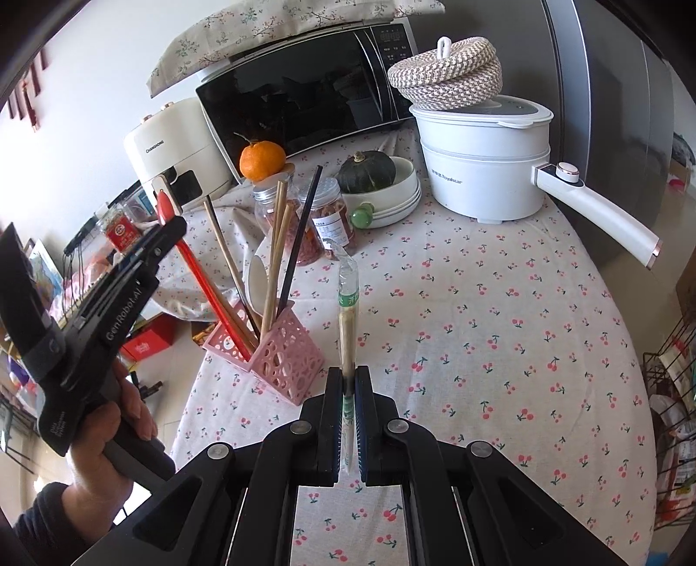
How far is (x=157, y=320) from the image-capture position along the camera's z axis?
33.73 inches

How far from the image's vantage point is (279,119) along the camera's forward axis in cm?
43.1

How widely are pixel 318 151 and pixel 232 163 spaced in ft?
0.63

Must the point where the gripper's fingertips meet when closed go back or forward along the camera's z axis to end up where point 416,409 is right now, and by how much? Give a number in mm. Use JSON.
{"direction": "forward", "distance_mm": 112}

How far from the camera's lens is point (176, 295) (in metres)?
0.64

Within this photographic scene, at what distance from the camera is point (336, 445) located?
7.1cm

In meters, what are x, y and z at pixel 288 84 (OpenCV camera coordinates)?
(-0.121, -0.433, 0.380)

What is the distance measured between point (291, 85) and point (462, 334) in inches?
20.91

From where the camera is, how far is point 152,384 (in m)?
0.80

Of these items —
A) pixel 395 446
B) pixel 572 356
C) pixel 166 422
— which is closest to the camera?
pixel 395 446

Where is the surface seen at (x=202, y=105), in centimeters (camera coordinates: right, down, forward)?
(-29.0, -39.4, 35.3)

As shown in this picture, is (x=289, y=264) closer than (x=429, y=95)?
Yes

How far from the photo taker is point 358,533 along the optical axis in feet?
0.57

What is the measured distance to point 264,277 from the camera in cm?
22.8

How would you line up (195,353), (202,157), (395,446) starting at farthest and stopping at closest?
(195,353), (202,157), (395,446)

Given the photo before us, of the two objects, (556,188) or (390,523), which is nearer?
(390,523)

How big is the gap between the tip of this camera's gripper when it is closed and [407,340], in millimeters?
178

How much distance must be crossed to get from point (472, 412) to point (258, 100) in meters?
0.61

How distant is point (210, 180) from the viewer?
538mm

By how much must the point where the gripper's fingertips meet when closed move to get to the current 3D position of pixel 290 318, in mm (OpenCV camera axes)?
(-57, -24, 120)

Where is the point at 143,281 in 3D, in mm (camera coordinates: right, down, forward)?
(-111, -13, 112)

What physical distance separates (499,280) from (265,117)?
51.1 cm

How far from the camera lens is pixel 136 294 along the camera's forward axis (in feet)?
0.35

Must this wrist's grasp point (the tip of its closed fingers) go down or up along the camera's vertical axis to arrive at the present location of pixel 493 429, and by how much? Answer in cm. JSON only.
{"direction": "down", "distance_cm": 7.7}

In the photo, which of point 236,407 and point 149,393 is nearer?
point 236,407

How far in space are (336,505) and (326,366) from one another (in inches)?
6.13

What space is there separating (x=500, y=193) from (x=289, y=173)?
1.118 ft
